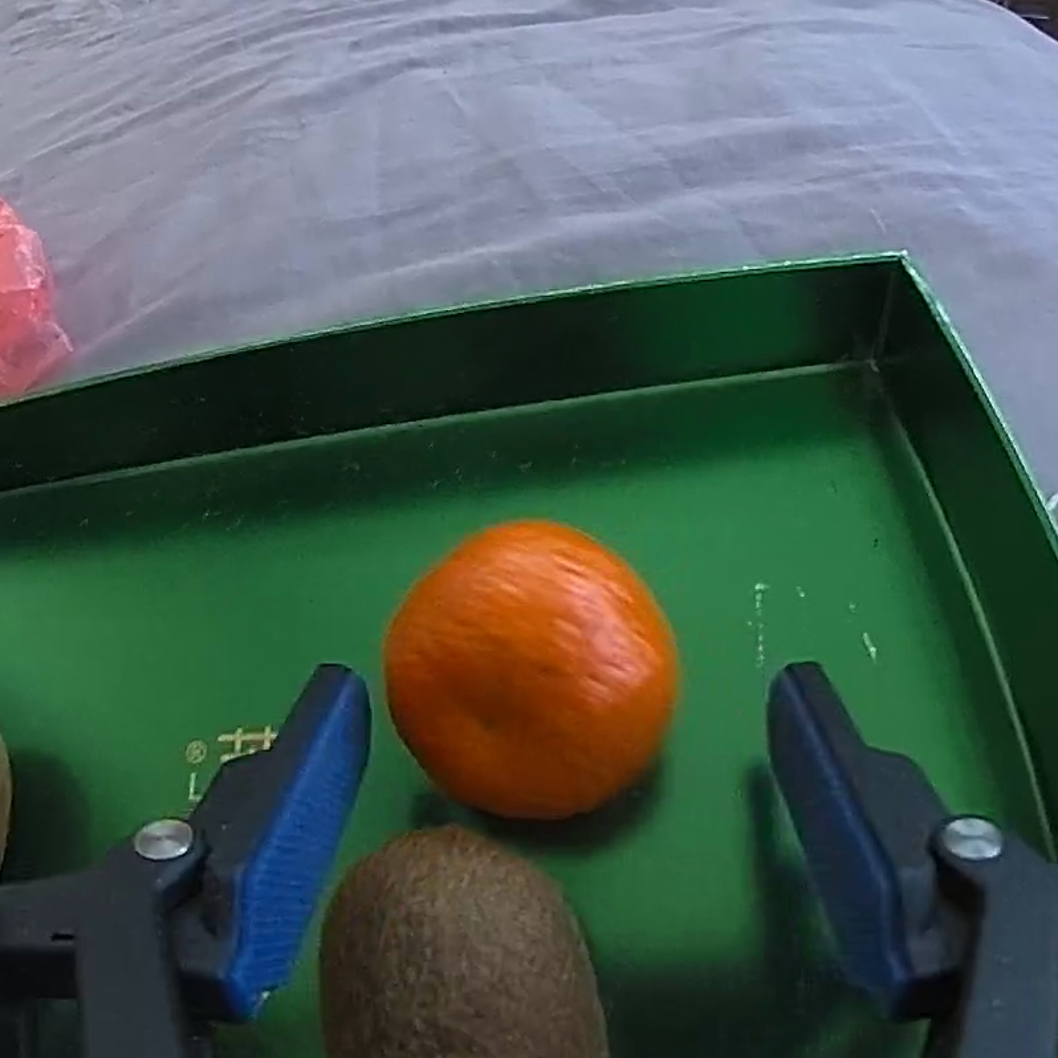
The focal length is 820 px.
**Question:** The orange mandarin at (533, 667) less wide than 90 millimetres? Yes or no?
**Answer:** Yes.

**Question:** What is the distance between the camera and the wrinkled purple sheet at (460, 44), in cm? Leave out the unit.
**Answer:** 33.6

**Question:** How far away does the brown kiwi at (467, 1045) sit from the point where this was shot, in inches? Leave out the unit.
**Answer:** 3.2

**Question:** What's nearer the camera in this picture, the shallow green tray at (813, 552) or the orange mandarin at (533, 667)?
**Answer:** orange mandarin

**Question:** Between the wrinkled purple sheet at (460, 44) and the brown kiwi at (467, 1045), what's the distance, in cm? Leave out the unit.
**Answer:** 36.8

